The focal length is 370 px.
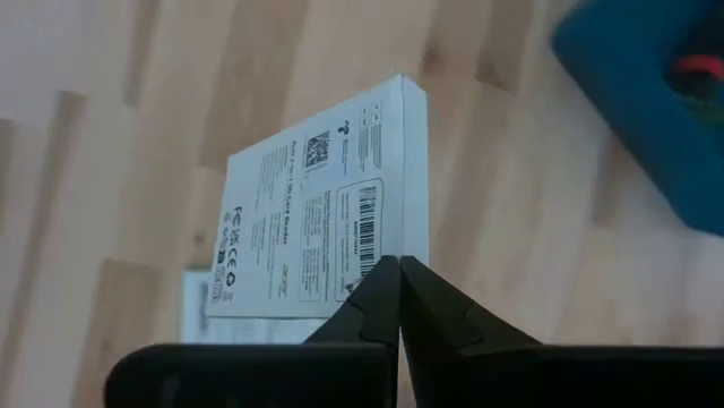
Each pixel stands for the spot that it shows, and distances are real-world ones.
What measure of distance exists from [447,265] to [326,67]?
6.85 inches

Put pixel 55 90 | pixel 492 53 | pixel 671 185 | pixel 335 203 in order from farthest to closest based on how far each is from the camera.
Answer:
pixel 671 185, pixel 492 53, pixel 55 90, pixel 335 203

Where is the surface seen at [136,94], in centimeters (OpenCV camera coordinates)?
(-14.6, -7.2, 23.4)

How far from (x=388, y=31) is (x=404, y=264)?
219mm

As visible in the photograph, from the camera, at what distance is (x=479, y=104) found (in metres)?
0.28

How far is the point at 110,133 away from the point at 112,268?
8.8 centimetres

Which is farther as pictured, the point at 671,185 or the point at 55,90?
the point at 671,185

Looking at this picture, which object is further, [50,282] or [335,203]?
[50,282]

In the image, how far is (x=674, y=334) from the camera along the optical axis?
34.1 centimetres

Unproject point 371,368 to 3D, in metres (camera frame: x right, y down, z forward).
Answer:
(0.001, 0.016, 0.036)

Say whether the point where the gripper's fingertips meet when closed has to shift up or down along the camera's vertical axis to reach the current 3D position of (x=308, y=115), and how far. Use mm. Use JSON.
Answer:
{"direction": "up", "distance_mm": 82}

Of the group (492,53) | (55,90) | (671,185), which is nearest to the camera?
(55,90)

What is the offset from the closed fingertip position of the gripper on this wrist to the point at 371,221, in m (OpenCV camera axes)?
(-0.008, -0.013, 0.013)

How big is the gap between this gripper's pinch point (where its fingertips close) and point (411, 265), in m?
0.01

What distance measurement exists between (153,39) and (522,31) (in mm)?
266

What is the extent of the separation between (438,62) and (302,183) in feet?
0.58

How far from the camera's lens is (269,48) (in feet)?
0.82

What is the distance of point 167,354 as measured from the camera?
3.5 cm

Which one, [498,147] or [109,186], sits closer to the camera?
[109,186]

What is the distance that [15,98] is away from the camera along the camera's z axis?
22.1cm

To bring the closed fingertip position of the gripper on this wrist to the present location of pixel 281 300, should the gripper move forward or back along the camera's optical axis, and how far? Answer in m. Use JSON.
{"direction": "forward", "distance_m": 0.032}

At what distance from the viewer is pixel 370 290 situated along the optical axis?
8.0 centimetres

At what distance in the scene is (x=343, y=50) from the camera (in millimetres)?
259

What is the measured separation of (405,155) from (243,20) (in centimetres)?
18.8

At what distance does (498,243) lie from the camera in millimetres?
297

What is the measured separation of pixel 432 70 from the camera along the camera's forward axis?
274mm

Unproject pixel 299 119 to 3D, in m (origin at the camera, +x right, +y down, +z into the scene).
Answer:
(-0.045, -0.060, 0.256)
